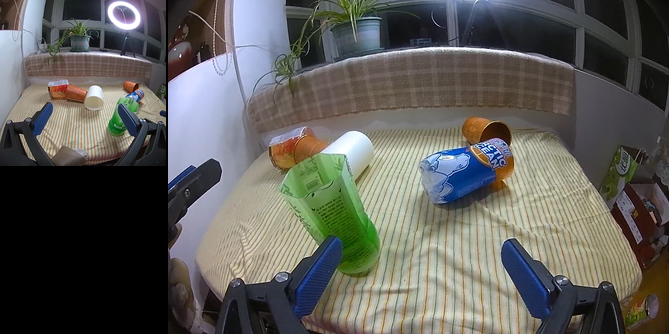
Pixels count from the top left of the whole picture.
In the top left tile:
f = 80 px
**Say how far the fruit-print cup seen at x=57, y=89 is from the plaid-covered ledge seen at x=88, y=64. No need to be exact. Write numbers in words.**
Twenty-three centimetres.

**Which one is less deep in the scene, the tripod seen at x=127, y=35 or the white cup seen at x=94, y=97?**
The white cup.

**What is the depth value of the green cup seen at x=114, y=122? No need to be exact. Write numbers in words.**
Eighteen centimetres.

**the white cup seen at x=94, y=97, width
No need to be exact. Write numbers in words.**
Seven centimetres.

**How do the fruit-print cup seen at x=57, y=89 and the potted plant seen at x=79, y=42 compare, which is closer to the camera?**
The fruit-print cup.

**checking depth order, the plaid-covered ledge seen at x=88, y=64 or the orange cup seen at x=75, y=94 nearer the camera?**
The orange cup.

